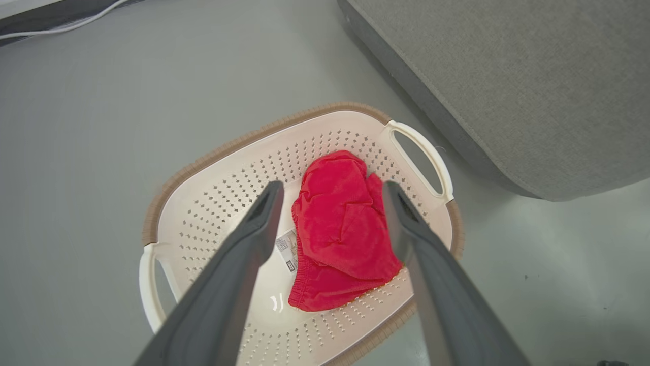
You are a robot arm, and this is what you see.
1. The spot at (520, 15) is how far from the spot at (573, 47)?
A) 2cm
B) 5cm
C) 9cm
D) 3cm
B) 5cm
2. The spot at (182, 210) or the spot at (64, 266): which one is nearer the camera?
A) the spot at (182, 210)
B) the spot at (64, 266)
A) the spot at (182, 210)
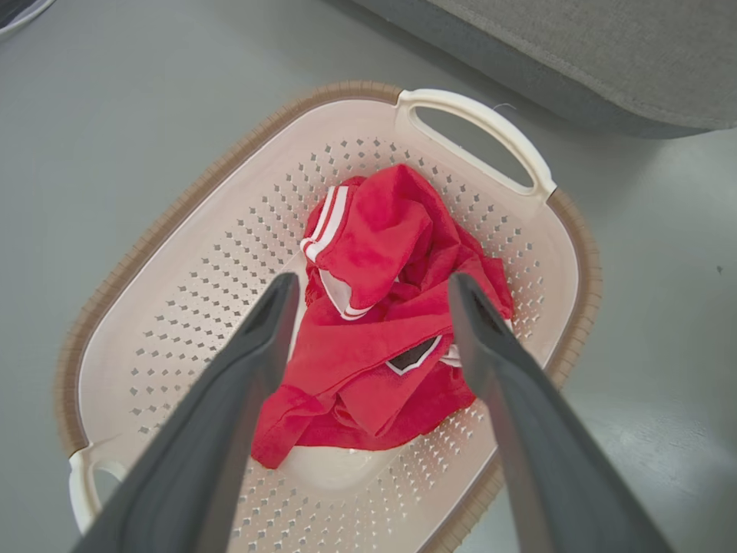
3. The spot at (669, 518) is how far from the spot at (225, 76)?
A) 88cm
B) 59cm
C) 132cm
B) 59cm
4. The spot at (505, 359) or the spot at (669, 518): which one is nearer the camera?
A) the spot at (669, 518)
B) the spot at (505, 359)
B) the spot at (505, 359)
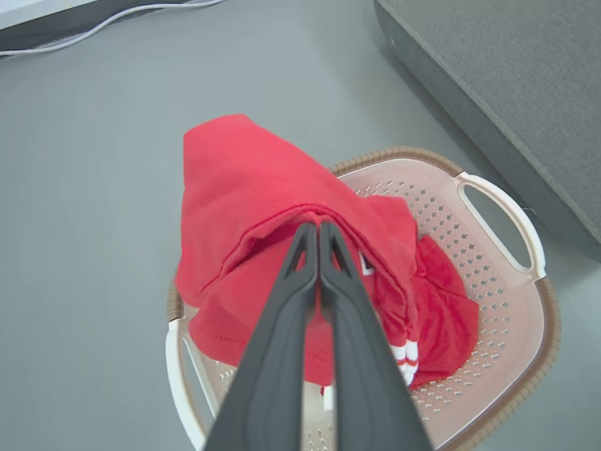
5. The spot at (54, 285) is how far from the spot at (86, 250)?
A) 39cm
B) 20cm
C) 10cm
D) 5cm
D) 5cm
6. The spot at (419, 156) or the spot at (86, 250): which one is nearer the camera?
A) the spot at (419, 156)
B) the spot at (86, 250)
A) the spot at (419, 156)
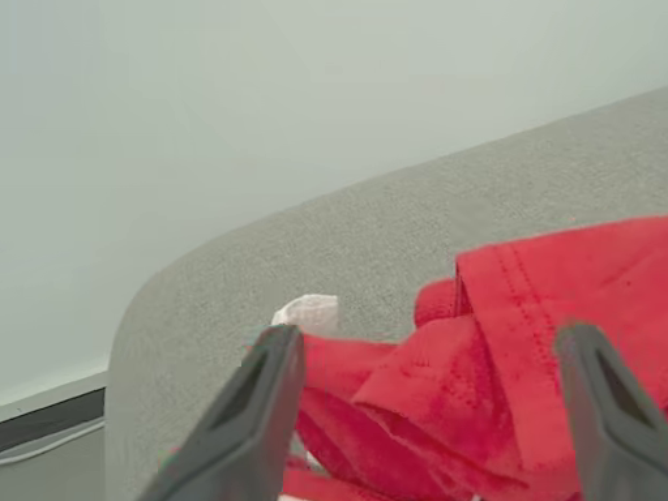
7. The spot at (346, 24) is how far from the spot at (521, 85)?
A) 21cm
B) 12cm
A) 21cm
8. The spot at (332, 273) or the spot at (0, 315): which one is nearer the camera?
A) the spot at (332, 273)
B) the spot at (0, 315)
A) the spot at (332, 273)
